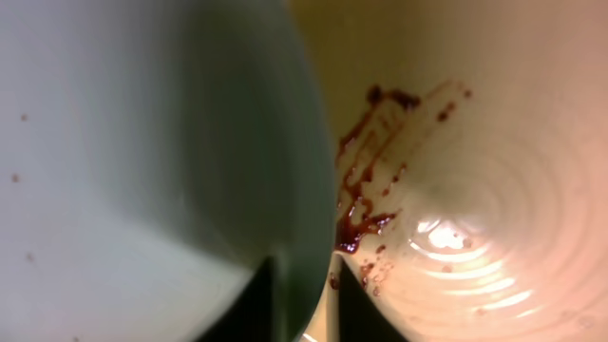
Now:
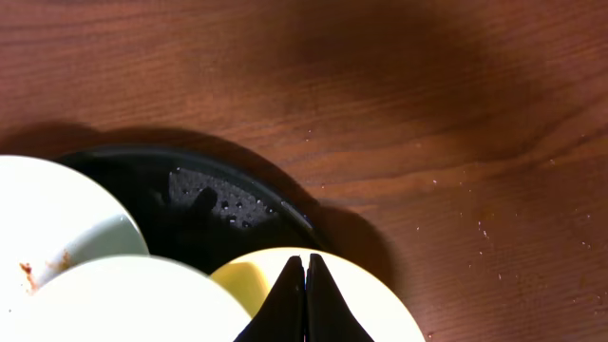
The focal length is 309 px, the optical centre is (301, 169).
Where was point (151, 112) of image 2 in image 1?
out of view
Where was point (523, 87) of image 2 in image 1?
out of view
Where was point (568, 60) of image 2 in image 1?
out of view
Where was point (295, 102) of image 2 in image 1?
out of view
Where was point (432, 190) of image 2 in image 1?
out of view
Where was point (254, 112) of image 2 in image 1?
out of view
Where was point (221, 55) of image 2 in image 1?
out of view
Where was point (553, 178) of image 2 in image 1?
out of view
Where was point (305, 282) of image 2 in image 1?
on the gripper
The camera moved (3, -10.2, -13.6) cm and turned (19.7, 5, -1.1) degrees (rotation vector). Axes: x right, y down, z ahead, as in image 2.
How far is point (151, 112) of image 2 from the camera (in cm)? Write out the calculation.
Same point in image 1: out of view, so can't triangulate
Estimated depth ≈ 24.9 cm
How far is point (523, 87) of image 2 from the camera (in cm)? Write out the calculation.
Same point in image 1: out of view, so can't triangulate
Estimated depth ≈ 25.5 cm
